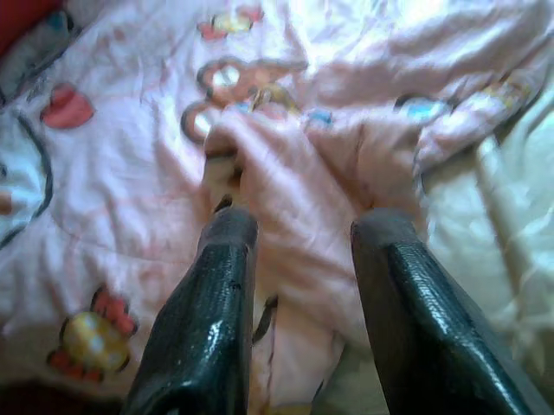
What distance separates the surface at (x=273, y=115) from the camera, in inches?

approximately 13.9 inches

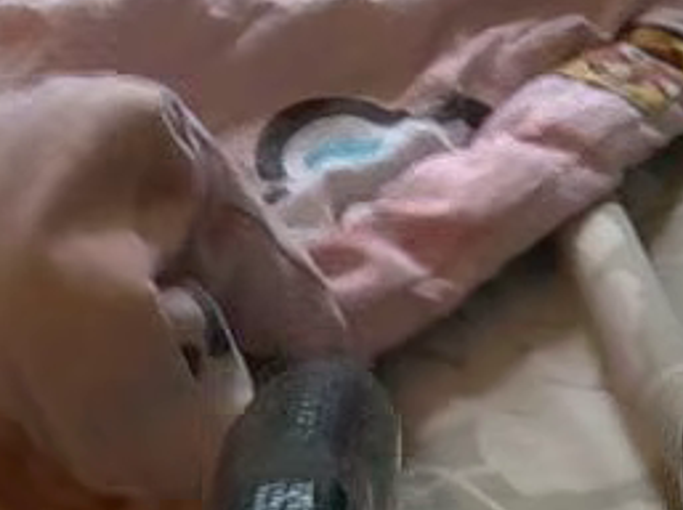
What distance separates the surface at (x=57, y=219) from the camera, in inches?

approximately 7.5 inches

